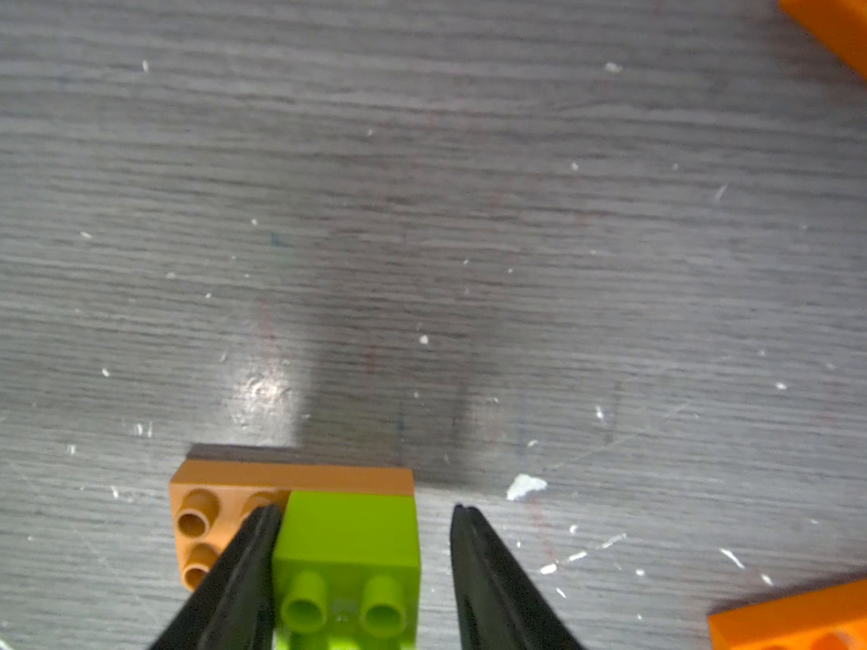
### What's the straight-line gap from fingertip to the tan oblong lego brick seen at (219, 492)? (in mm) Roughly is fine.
41 mm

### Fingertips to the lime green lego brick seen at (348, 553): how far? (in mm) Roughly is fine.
19 mm

